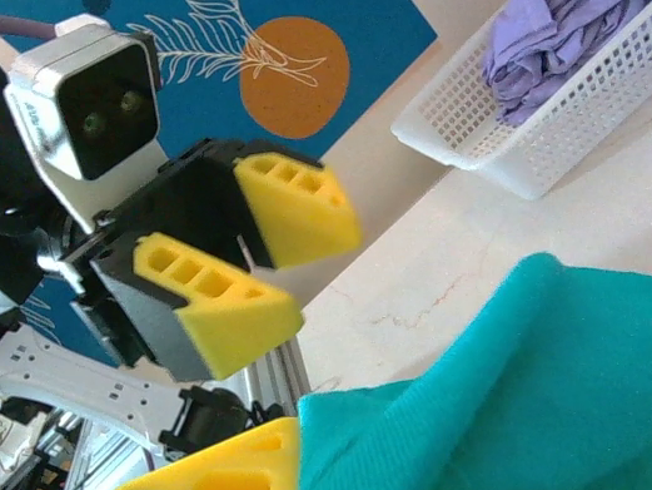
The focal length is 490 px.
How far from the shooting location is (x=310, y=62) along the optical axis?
2.262 feet

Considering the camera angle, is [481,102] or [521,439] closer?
[521,439]

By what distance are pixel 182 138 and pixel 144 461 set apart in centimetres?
53.7

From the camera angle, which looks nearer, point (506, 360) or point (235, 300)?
point (506, 360)

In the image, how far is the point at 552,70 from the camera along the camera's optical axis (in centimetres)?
60.4

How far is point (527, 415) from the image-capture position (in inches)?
2.84

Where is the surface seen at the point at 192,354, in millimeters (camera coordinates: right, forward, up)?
(-45, 162, -37)

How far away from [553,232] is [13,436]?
1347 millimetres

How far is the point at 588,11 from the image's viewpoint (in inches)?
22.09

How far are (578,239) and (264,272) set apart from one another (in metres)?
0.469

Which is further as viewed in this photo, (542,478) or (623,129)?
(623,129)

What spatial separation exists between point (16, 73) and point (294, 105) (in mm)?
563

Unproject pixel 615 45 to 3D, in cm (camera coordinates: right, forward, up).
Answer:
(25.7, 45.5, 17.7)

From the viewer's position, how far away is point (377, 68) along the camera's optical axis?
715 millimetres

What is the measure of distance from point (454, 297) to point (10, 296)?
0.425 meters

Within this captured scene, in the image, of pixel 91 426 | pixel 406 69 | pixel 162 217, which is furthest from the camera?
pixel 91 426

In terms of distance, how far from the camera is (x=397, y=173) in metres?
0.782

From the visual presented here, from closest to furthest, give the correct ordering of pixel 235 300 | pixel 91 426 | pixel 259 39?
1. pixel 235 300
2. pixel 259 39
3. pixel 91 426

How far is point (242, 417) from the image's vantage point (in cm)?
50.5

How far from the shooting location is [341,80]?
0.709 meters

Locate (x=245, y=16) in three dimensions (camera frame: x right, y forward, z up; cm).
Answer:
(-10.5, 64.8, 29.7)

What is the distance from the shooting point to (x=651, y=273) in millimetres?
407

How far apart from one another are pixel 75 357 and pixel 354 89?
507mm
